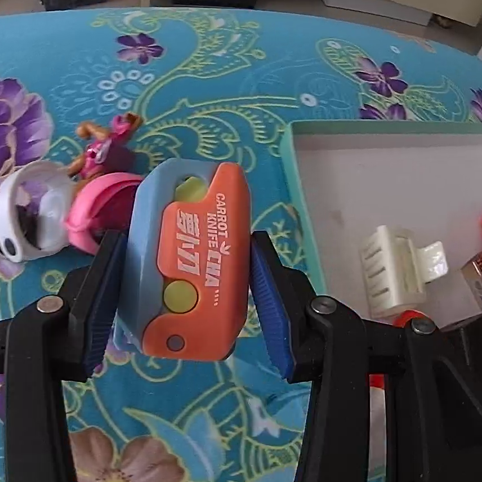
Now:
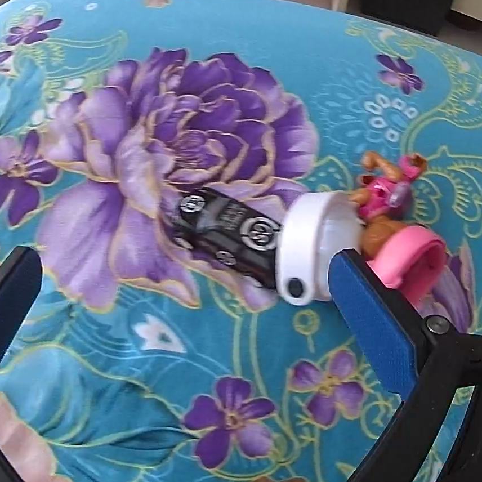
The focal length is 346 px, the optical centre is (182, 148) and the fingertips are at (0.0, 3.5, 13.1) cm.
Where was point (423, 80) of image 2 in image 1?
[163, 47]
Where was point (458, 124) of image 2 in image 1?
[202, 76]
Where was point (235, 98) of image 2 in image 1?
out of view
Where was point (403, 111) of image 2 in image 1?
[138, 79]
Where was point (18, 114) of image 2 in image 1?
out of view
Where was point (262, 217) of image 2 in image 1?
out of view
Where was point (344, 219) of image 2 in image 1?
[62, 184]
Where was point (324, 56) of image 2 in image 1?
[65, 51]
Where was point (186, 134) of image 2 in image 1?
out of view
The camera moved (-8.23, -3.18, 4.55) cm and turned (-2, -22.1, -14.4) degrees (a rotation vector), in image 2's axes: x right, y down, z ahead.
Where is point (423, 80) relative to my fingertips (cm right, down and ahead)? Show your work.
In image 1: (163, 47)
Lens distortion: too large to triangulate
Estimated depth ≈ 24.0 cm
Right of the camera ≈ 20.5 cm
Down from the camera ≈ -5.8 cm
From the fingertips = (right, down, depth) − fingertips = (20.5, -5.8, 24.0) − (0.0, 3.5, 13.1) = (20.5, -9.3, 10.9) cm
Between the fingers? no
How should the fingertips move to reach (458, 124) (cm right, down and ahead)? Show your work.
In image 1: (202, 76)
Lens distortion: too large to triangulate
Estimated depth ≈ 21.3 cm
Right of the camera ≈ 22.1 cm
Down from the camera ≈ -1.9 cm
From the fingertips = (right, down, depth) − fingertips = (22.1, -1.9, 21.3) − (0.0, 3.5, 13.1) = (22.1, -5.4, 8.2) cm
Between the fingers? no
